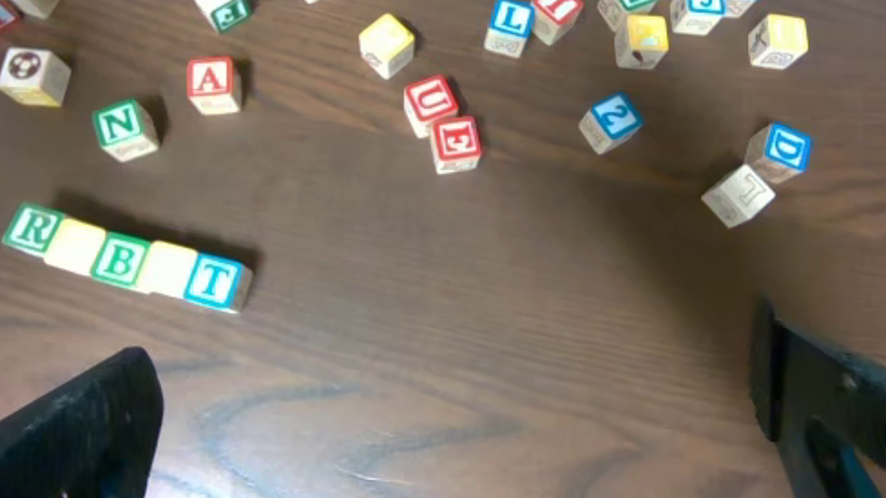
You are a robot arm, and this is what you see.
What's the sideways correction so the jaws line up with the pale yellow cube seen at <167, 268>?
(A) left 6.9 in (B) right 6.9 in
A

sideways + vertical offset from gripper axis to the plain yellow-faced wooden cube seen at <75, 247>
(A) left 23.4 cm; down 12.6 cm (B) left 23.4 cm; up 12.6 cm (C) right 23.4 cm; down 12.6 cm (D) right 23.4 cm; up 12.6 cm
A

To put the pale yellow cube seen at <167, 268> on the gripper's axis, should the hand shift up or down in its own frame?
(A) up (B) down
B

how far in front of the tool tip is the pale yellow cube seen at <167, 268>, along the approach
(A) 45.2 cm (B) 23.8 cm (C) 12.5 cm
B

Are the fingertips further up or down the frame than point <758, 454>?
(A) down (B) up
B

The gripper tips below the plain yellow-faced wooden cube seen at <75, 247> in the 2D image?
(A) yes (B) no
A

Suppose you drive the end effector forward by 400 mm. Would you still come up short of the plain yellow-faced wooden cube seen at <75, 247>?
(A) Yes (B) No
B

